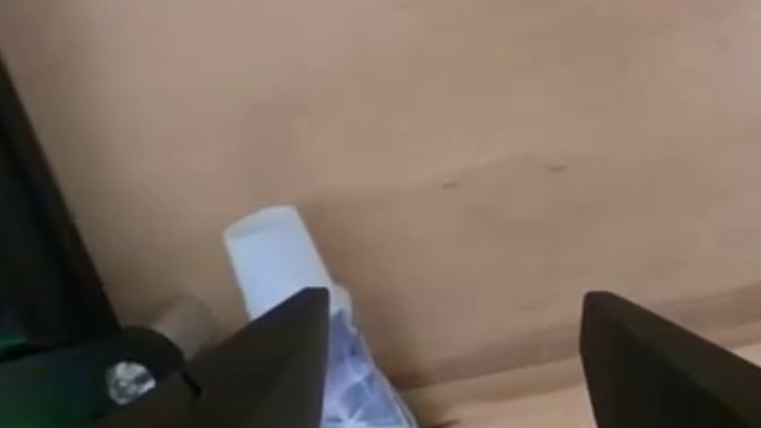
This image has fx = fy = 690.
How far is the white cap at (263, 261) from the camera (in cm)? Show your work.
Actual size ≈ 1.6 cm
Edges: (235, 272), (312, 244)
Apparent size = √((312 − 235)² + (272 − 244)²) = 82 px
Depth = focal length × actual size ÷ apparent size = 690 × 1.6 ÷ 82 = 13.5 cm
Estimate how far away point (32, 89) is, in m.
0.142
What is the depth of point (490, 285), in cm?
14.6
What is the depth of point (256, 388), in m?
0.071
